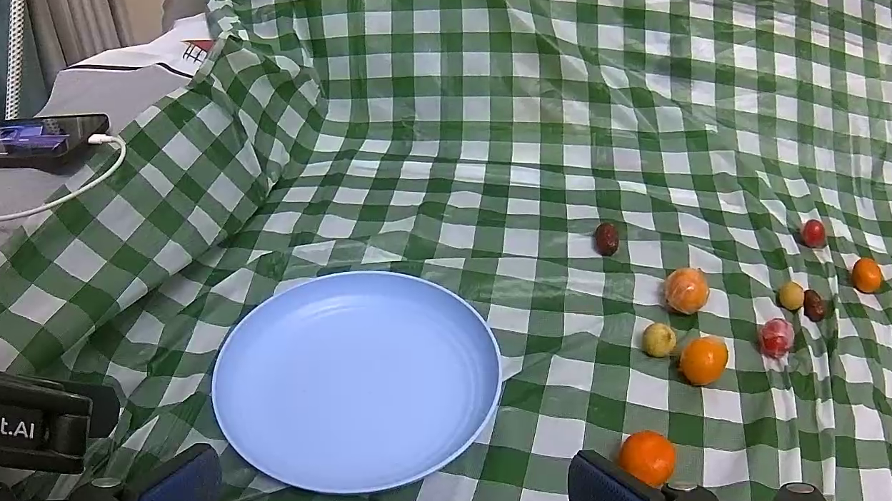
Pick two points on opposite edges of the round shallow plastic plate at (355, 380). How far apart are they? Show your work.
Real size ≈ 19.9 cm
Edge pixels: (211, 396), (501, 369)
Size in the image = √((501 - 211)² + (396 - 369)²) = 291 px
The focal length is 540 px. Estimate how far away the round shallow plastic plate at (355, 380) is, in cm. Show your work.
Depth = focal length · real size / size in the image = 540 · 19.9 / 291 = 36.9 cm
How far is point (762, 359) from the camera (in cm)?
36.6
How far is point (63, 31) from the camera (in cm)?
73.2
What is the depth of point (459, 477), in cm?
32.6
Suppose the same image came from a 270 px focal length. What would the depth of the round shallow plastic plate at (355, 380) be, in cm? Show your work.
Depth = focal length · real size / size in the image = 270 · 19.9 / 291 = 18.5 cm
